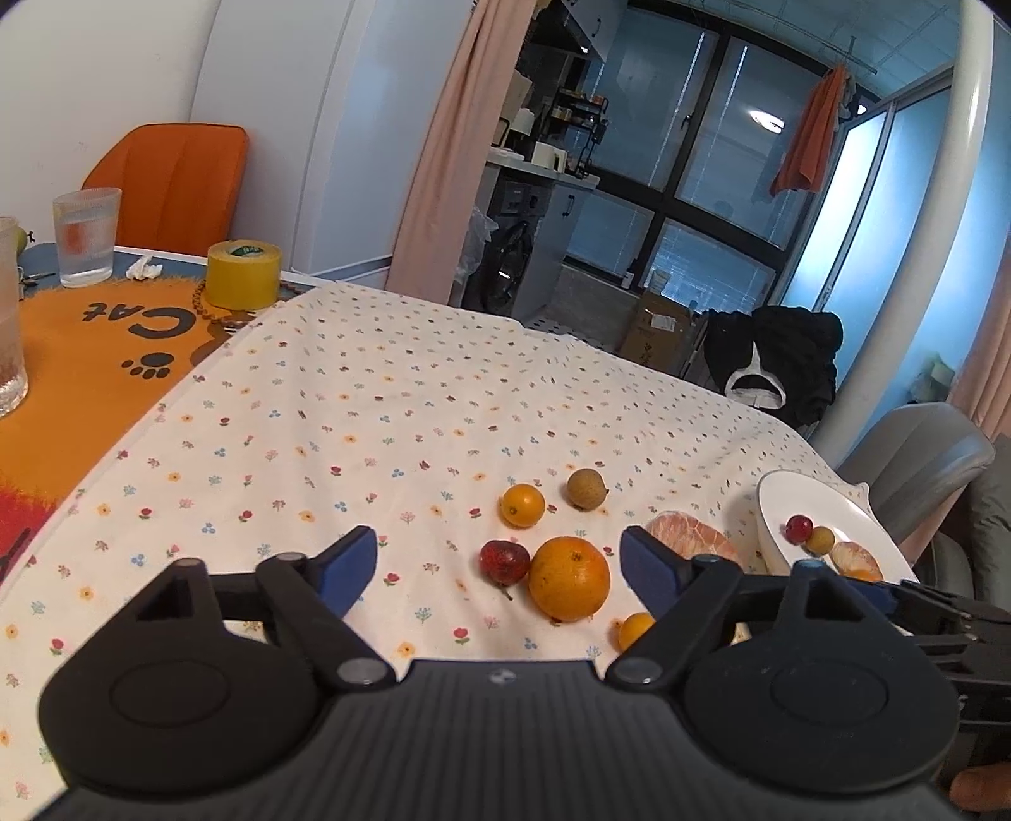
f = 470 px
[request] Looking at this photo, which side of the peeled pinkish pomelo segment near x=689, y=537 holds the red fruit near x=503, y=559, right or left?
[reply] left
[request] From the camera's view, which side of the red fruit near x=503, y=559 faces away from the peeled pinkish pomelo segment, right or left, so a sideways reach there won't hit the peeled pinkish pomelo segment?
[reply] left
